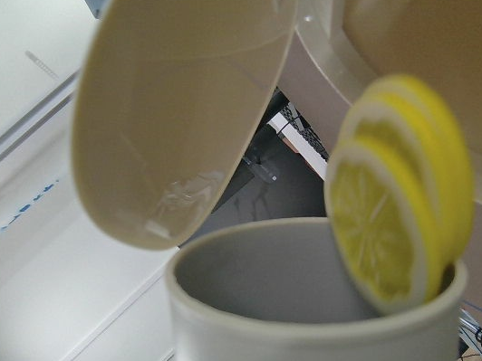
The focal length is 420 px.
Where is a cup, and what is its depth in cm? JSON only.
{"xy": [279, 338], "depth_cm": 8.2}
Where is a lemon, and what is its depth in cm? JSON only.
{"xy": [380, 212], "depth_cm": 12.4}
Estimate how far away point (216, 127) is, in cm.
14.7
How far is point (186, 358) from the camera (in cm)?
9.9
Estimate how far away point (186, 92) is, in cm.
11.9
